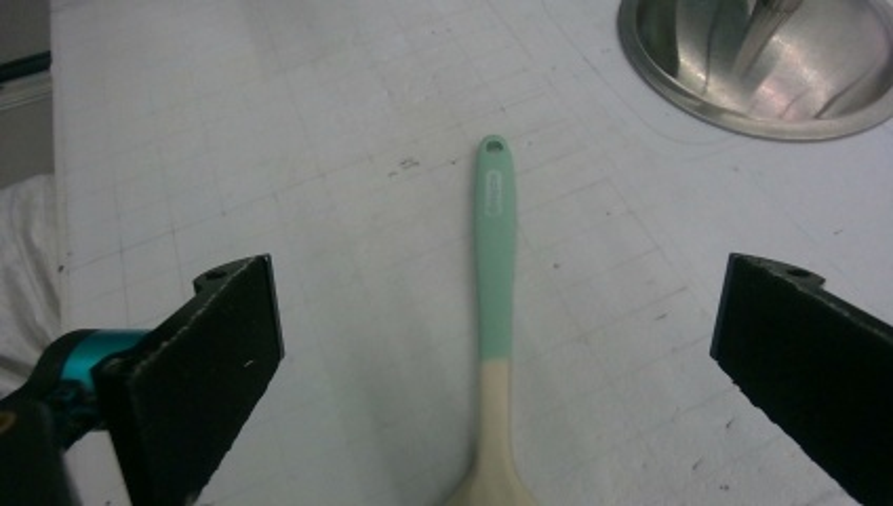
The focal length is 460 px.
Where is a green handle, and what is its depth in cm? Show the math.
Location: (493, 178)
Endpoints: (477, 247), (514, 247)
Apparent size = 514 − 477 = 37 px
Actual size ≈ 1.6 cm
Depth = focal length × actual size / apparent size = 460 × 1.6 / 37 = 19.9 cm
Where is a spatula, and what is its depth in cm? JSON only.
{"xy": [491, 471], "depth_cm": 15.2}
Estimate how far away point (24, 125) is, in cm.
103.1
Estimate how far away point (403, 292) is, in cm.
18.6
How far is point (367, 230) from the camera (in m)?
0.20
